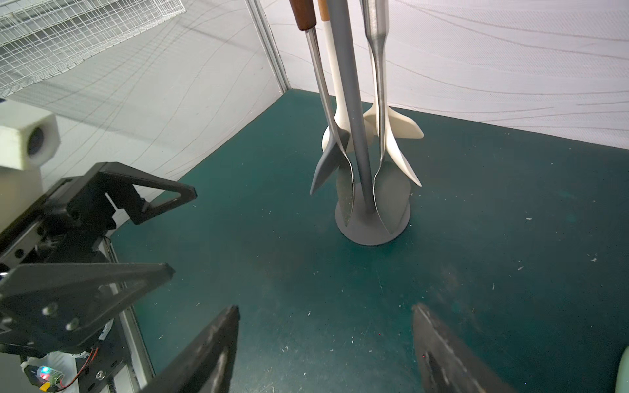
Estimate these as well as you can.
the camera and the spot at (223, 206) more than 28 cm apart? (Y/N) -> Y
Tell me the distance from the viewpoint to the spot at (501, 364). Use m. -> approximately 0.253 m
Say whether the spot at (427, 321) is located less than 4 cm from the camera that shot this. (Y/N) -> N
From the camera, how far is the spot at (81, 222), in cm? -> approximately 18.0 cm
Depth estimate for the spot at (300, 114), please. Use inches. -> approximately 29.3 in
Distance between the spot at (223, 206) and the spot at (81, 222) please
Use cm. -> approximately 37.0 cm
